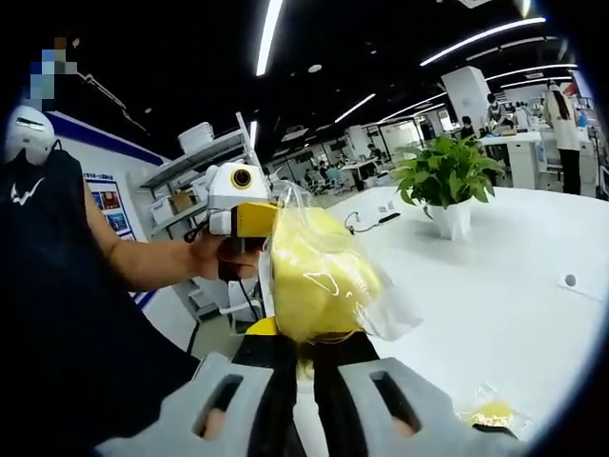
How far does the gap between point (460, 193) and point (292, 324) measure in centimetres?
59.0

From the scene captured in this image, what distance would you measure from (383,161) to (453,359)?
18.778 ft

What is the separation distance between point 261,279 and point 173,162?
1.785 m

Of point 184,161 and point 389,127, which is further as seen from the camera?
point 389,127

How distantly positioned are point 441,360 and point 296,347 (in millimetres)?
334

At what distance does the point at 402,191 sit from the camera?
2.006 ft

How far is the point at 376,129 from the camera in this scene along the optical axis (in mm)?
5037

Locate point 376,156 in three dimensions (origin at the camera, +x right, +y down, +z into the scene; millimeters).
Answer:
(1991, -1927, 5216)

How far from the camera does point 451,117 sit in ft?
12.371

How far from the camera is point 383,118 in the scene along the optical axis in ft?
16.279

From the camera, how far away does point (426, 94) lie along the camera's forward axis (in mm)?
4003

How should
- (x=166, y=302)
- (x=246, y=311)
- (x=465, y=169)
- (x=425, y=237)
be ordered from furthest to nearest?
(x=166, y=302) > (x=246, y=311) > (x=425, y=237) > (x=465, y=169)

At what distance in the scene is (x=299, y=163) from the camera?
564.3 centimetres

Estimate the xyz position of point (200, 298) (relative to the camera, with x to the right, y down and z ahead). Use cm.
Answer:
(-134.7, 94.2, 217.7)

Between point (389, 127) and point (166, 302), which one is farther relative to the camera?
point (389, 127)

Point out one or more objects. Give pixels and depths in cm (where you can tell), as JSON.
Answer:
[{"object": "potted plant", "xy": [446, 187], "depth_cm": 46.3}, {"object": "white table", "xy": [533, 325]}, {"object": "bagged yellow block", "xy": [319, 277], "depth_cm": 7.5}]

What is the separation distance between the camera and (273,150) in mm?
5670

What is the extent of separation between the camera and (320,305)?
76mm
